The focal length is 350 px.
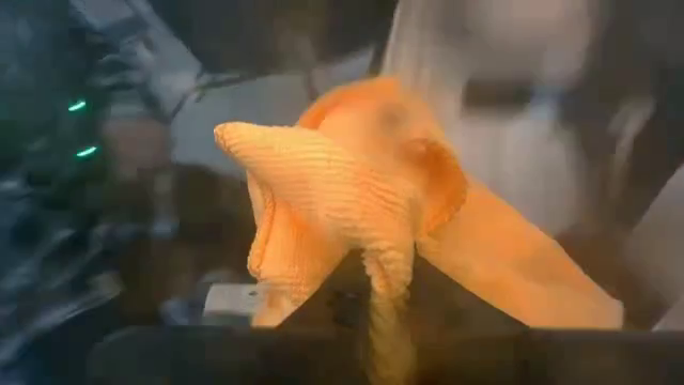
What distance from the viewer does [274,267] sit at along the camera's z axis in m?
0.12

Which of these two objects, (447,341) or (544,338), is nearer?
(544,338)

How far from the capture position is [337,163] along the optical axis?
0.359ft

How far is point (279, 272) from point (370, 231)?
0.04m

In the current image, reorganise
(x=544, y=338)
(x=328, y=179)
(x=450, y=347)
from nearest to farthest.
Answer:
1. (x=544, y=338)
2. (x=450, y=347)
3. (x=328, y=179)

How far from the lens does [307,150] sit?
0.370ft

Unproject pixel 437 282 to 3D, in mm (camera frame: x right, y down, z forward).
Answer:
(21, 19, 76)

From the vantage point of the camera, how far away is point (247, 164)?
119 millimetres

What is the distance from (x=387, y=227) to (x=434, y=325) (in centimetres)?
4.2

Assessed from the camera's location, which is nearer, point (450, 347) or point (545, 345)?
point (545, 345)

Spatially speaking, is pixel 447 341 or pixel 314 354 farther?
pixel 447 341

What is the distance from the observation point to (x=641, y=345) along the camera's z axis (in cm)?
3.5

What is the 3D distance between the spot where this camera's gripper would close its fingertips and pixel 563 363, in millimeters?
74

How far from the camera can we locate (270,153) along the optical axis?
115 millimetres

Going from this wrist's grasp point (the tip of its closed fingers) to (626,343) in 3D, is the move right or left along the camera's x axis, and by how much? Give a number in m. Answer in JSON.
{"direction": "right", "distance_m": 0.018}

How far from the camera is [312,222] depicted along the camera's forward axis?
109 mm

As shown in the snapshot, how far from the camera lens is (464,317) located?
6.1cm

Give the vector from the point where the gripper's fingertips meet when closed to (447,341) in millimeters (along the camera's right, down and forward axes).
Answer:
(6, 6, -53)

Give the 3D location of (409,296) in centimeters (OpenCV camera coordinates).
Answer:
(1.4, 2.2, 7.5)

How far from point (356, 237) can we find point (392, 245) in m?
0.01

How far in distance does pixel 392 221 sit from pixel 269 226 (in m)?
0.04

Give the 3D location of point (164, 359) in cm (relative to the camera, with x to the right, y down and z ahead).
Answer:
(-1.9, 1.7, 3.6)

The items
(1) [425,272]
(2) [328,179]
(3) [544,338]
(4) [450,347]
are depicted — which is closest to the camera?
(3) [544,338]

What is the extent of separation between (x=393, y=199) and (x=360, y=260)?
0.083ft

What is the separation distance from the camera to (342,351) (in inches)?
1.42

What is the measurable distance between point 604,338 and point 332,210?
76 mm
